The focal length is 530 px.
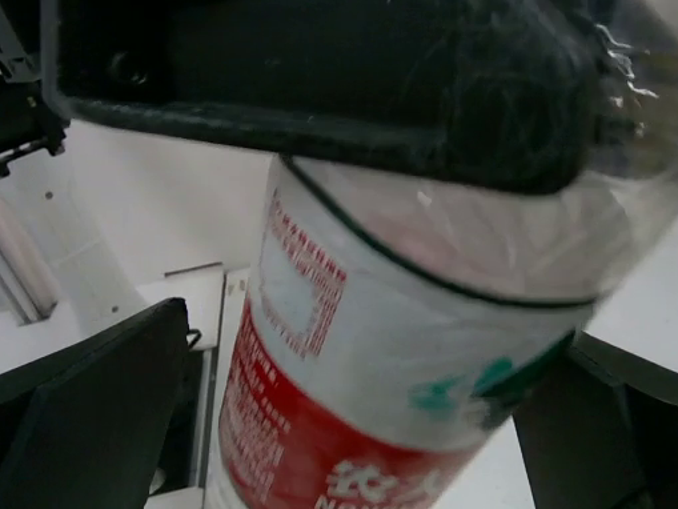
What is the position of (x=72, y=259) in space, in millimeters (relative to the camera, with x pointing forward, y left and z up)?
(474, 236, -4)

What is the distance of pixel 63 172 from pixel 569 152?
0.489 meters

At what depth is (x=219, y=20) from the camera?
73 mm

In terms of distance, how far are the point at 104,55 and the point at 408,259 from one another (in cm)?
5.9

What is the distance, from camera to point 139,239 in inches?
31.97

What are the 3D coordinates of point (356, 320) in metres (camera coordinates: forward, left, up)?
(0.080, -0.003, -0.010)

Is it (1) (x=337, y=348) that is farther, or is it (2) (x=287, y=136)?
(1) (x=337, y=348)

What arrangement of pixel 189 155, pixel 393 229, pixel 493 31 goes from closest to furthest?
1. pixel 493 31
2. pixel 393 229
3. pixel 189 155

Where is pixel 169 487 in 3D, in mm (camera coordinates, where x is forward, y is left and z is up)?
(544, 171, -235)

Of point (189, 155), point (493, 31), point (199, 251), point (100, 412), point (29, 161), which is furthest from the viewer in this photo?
point (199, 251)

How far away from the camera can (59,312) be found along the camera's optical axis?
827 millimetres

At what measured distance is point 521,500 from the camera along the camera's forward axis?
18.18 inches

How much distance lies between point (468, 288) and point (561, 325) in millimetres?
19

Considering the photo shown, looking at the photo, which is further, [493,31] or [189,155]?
[189,155]

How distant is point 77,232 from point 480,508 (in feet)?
1.417

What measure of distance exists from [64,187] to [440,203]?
18.56 inches

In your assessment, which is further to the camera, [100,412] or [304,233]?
[100,412]

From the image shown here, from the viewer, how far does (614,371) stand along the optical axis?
3.42 inches

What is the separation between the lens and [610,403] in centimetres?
8.0

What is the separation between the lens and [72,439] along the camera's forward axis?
0.092 m

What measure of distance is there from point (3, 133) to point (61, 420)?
0.415 meters

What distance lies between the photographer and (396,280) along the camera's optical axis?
7.4cm

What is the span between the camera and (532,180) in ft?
0.158
